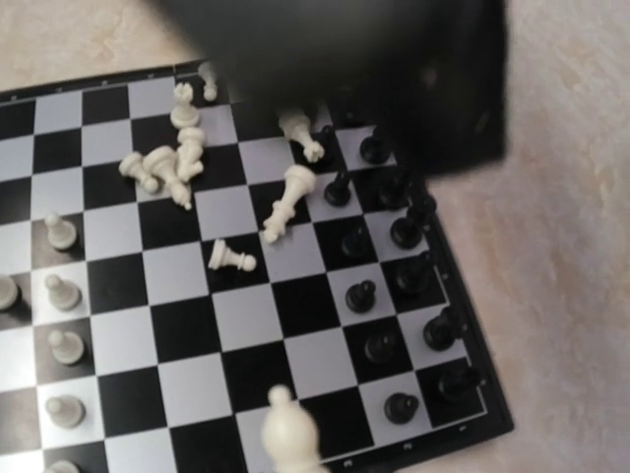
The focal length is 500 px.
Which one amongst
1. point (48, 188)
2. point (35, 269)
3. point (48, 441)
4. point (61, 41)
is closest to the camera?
point (48, 441)

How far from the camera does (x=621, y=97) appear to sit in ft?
1.354

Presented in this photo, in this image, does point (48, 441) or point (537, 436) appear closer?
point (48, 441)

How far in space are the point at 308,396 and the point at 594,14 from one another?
1.629 feet

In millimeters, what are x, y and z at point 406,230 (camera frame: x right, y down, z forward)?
(54, -4, 279)

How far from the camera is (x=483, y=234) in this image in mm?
321

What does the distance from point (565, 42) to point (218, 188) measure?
0.369 metres

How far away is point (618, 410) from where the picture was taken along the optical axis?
27.7 centimetres

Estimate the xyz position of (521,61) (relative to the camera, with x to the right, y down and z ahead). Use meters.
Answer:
(0.186, -0.154, 0.410)

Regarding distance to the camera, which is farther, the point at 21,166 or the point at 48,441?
the point at 21,166

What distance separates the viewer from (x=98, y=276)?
0.257 metres

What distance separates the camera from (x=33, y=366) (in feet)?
0.755

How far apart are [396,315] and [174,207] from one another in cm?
13.8

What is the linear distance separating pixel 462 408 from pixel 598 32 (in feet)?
1.397

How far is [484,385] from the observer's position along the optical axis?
0.844 ft

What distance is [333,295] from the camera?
269mm

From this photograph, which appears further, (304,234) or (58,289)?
(304,234)

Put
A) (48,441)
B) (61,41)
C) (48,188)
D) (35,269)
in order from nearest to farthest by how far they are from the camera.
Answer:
(48,441) < (35,269) < (48,188) < (61,41)

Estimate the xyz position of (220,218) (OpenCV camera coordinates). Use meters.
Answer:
(-0.051, -0.010, 0.281)

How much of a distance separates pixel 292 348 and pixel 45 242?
0.149 meters

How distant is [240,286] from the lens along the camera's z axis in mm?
265

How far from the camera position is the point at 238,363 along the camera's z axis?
0.808ft

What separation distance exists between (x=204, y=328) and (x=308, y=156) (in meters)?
0.117
